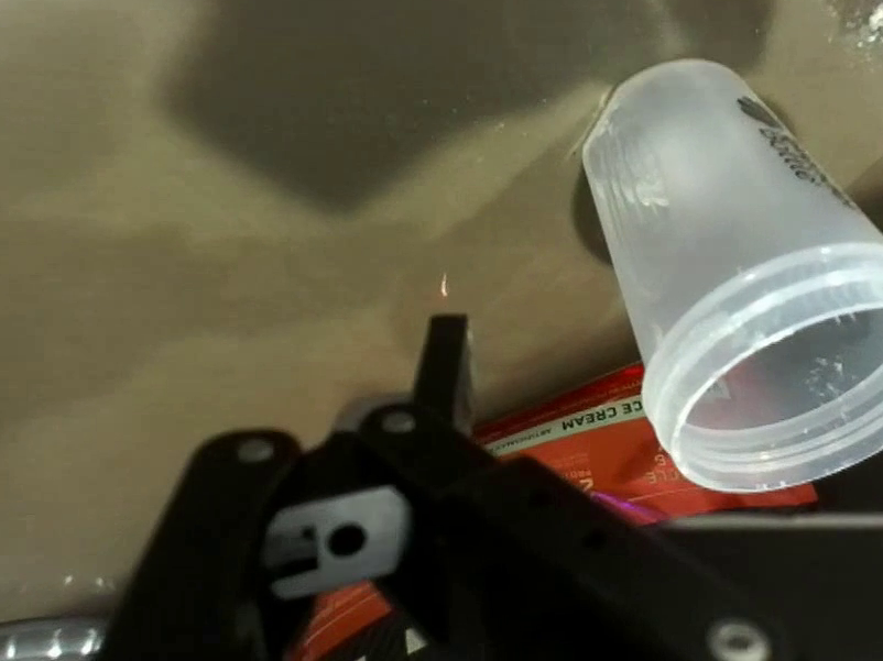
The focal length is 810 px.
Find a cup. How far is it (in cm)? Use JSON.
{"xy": [715, 177], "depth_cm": 24.6}
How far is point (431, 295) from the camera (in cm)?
36.0
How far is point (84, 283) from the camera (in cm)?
31.2
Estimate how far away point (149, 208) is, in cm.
29.6
